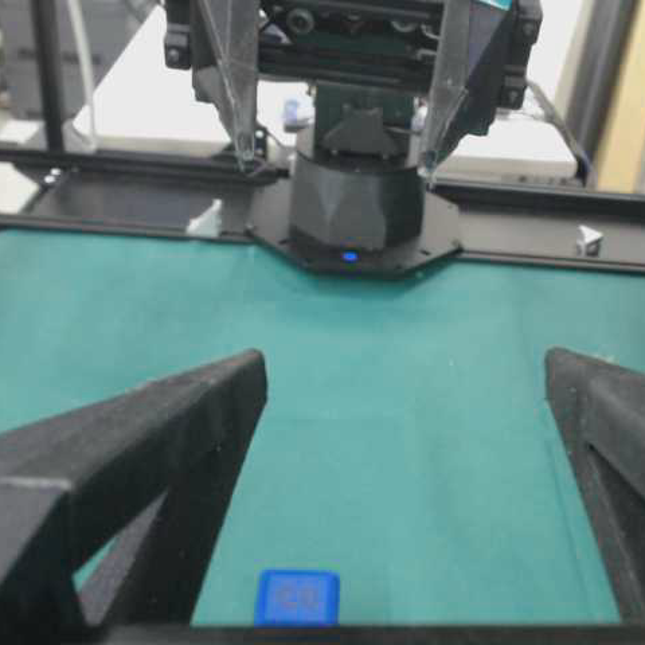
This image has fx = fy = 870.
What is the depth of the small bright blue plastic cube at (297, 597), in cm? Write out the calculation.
Real size ~ 3.8 cm
Edges: (258, 597), (339, 597)
Size in the image = 339 - 258 = 81 px
Depth = focal length * real size / size in the image = 870 * 3.8 / 81 = 40.8 cm
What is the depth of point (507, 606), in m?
0.486
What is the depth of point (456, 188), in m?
0.879
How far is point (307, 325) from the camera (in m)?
0.682
